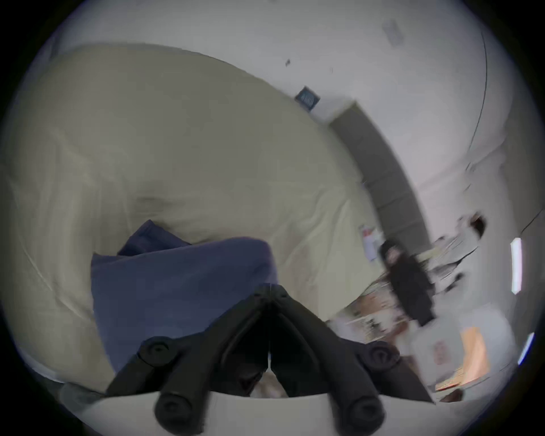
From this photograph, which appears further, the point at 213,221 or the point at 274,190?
the point at 274,190

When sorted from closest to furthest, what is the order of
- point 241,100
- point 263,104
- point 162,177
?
point 162,177, point 241,100, point 263,104

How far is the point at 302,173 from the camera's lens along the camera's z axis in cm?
45.4

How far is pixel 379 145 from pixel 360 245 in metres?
0.703

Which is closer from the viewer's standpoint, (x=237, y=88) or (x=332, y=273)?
(x=332, y=273)

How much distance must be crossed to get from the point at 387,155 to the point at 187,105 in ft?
3.420

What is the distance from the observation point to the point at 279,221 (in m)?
0.314

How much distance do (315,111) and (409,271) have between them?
1.311 m

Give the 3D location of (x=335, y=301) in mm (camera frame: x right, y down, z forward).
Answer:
(160, 209, 356)

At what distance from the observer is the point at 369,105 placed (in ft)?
3.292

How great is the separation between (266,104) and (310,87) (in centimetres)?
64.5

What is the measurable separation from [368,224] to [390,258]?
0.633m

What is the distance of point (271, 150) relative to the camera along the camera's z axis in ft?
1.303

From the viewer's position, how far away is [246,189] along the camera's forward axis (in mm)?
289

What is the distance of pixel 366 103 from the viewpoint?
993mm

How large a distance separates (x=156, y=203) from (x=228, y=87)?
489mm

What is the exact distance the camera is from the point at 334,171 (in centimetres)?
65.6

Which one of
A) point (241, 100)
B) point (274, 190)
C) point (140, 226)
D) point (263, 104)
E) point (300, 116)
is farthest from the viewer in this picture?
point (300, 116)

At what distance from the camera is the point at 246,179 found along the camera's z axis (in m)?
0.297

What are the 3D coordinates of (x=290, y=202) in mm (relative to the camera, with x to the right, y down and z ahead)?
(40, -37, 363)

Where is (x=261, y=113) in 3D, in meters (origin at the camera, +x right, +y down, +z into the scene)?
(-0.038, -0.349, 0.459)

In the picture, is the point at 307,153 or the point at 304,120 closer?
the point at 307,153

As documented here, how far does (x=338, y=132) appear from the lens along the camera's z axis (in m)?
1.028
